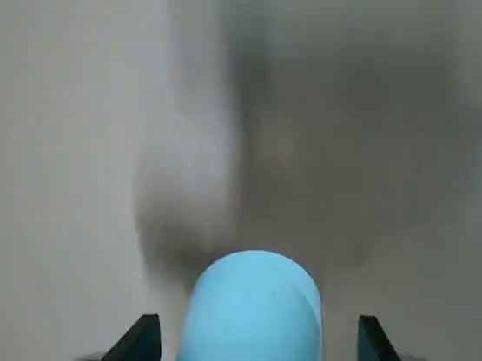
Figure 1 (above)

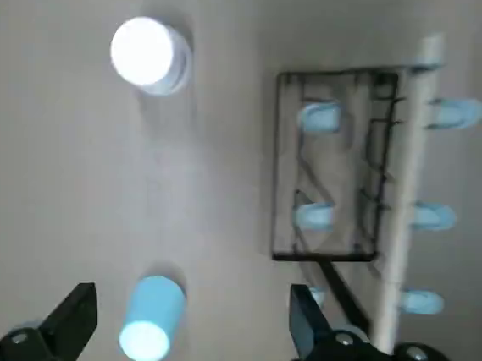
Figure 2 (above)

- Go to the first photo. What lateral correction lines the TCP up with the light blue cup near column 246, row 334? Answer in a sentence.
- My estimate is 3 mm left.
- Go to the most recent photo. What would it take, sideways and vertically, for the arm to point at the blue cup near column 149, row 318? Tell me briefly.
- 65 mm left and 128 mm down, roughly.
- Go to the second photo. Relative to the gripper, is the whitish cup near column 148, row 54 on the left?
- Yes.
